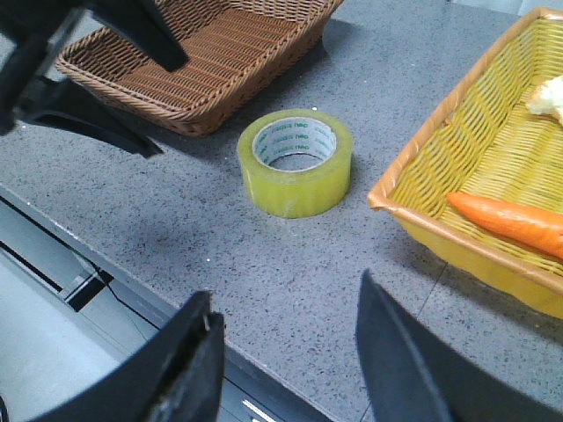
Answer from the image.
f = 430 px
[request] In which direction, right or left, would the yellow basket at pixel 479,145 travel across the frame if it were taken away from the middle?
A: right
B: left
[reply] A: right
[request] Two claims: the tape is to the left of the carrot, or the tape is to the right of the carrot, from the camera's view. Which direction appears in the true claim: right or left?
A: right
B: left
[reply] B: left
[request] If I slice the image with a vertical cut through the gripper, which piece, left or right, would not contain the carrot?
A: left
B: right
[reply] A: left
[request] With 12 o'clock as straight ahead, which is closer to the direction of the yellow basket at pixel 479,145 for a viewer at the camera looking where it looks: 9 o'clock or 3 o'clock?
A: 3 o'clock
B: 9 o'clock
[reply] A: 3 o'clock
